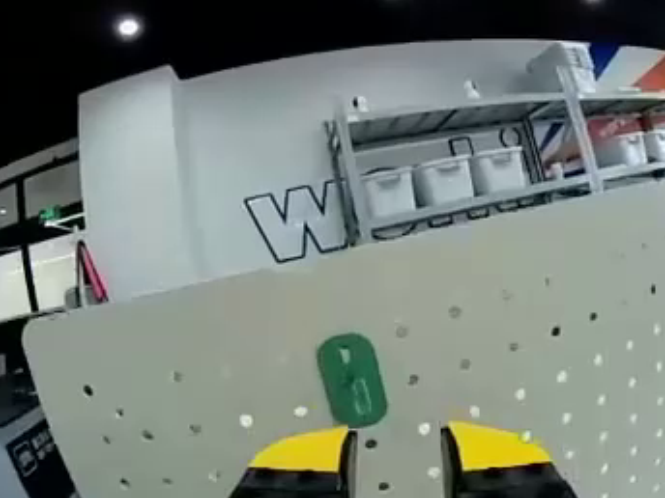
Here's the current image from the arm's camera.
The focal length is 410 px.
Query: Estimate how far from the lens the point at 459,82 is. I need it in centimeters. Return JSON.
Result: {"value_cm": 275.0}
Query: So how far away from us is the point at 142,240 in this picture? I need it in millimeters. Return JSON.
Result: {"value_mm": 2240}
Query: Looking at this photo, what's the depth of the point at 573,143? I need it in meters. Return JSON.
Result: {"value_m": 2.638}
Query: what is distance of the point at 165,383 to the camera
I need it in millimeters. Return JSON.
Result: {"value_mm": 169}
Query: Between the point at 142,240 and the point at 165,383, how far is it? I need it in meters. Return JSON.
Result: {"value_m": 2.327}
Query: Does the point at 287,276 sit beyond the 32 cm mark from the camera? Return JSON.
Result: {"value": false}
